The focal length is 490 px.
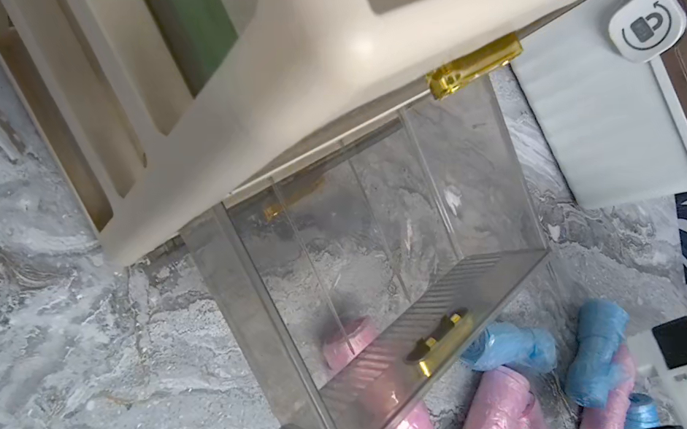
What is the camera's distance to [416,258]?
0.43 m

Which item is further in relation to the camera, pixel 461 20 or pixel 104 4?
pixel 104 4

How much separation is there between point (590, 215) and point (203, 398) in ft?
1.64

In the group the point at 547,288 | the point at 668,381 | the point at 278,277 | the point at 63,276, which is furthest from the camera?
the point at 547,288

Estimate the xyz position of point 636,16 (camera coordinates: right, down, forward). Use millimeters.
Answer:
(244, -152, 450)

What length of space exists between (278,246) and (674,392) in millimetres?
315

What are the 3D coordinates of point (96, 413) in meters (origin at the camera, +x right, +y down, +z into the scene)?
(-0.146, 0.110, 0.268)

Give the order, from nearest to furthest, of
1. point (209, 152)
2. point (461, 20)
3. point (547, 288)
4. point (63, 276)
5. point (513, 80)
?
point (461, 20), point (209, 152), point (63, 276), point (547, 288), point (513, 80)

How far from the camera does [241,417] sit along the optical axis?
0.31 m

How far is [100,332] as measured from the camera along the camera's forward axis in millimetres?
279

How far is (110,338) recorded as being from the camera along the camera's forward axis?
0.28m

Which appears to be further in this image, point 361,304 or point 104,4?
point 361,304

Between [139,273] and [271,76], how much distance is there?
0.778 feet

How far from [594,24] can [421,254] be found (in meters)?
0.25

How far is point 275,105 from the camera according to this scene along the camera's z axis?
105 millimetres

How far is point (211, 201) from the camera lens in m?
0.16

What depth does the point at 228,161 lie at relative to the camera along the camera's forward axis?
0.13 meters

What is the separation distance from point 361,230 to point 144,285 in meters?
0.18

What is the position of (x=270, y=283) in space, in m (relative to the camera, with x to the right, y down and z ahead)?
(-0.054, 0.047, 0.348)

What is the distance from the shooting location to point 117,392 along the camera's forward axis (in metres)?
0.28

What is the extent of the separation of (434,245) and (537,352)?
0.437ft

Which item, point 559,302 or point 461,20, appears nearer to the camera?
point 461,20

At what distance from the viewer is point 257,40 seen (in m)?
0.10
